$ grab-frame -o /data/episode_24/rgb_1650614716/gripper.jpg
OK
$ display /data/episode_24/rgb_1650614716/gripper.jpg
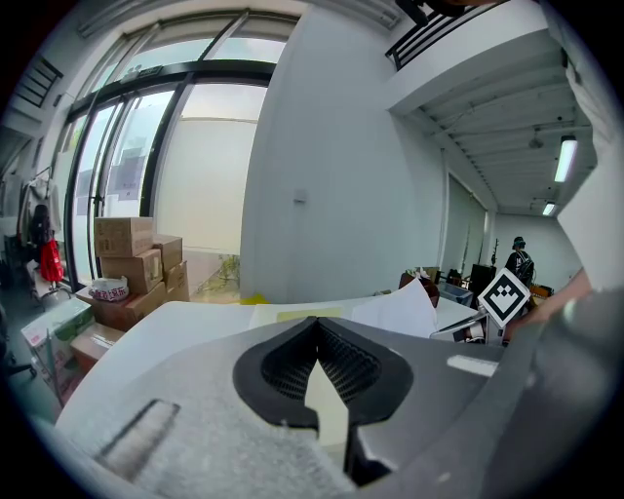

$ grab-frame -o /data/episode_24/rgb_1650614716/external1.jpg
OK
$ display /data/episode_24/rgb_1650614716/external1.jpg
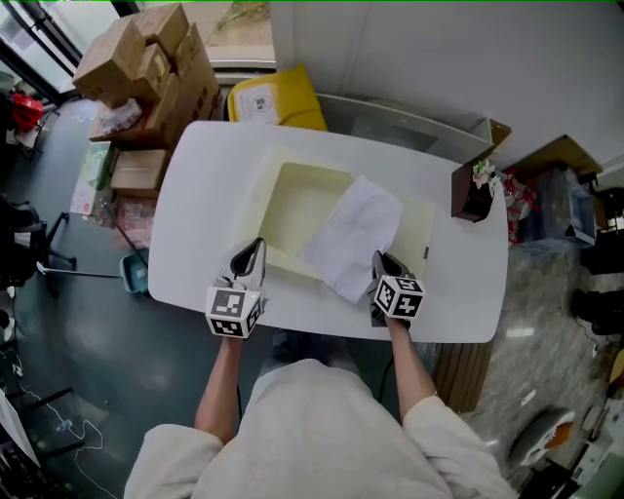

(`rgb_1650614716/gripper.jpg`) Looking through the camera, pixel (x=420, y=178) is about 53 inches away.
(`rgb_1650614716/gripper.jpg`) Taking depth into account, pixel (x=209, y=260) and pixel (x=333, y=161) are 51 inches apart.
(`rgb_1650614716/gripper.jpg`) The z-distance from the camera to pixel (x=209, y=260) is 43 inches.
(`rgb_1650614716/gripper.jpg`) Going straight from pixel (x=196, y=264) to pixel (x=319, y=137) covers 57 inches.
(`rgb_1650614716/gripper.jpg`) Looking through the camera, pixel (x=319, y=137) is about 37 inches away.
